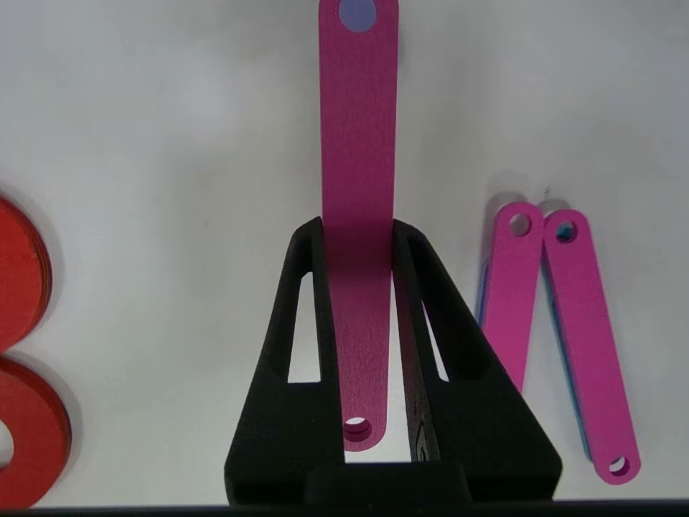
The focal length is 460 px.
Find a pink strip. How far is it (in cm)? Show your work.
Pixel: (358, 144)
Edge pixels: (322, 225), (392, 225)
Apparent size = 392 - 322 = 70 px
Physical size ~ 1.8 cm
Depth = focal length * physical size / apparent size = 460 * 1.8 / 70 = 11.8 cm
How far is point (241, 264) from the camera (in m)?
0.192
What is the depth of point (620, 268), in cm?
20.2
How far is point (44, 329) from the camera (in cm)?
19.2
